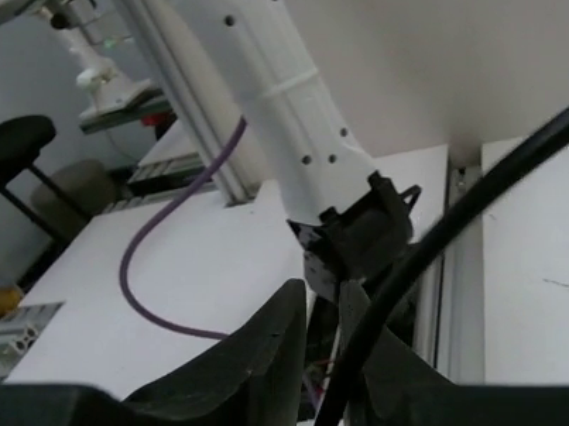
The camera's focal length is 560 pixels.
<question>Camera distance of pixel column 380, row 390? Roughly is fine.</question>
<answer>74 mm</answer>
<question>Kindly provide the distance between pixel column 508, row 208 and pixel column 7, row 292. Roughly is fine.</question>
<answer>2551 mm</answer>
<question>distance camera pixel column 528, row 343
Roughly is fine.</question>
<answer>416 mm</answer>
